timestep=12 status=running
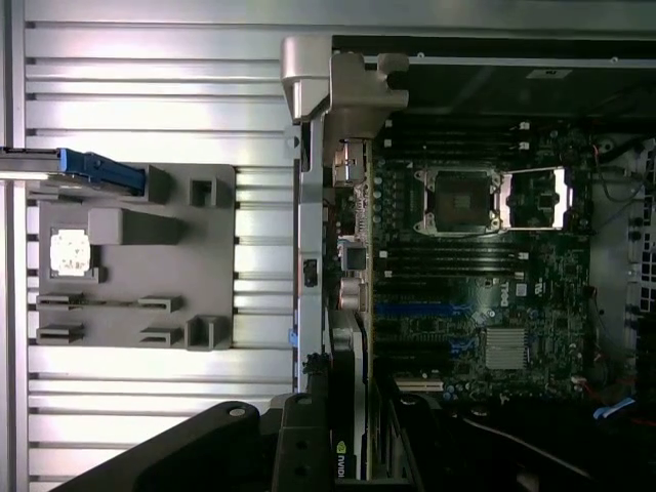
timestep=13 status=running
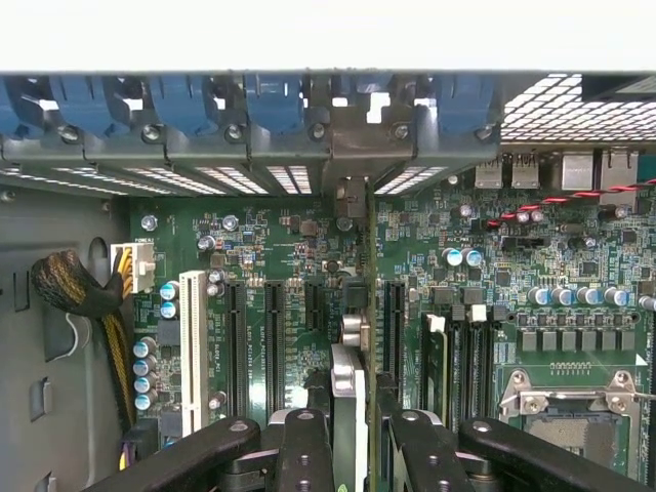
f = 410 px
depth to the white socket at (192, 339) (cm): 19.9
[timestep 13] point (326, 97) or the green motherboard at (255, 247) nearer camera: point (326, 97)
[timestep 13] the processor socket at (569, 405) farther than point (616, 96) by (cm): 13.2
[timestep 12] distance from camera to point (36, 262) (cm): 45.8
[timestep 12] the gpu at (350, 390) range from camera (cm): 13.6
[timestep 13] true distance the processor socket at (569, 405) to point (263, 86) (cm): 22.4
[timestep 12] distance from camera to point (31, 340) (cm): 46.2
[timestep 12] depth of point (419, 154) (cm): 43.1
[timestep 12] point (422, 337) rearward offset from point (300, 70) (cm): 15.5
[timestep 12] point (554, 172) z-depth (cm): 39.6
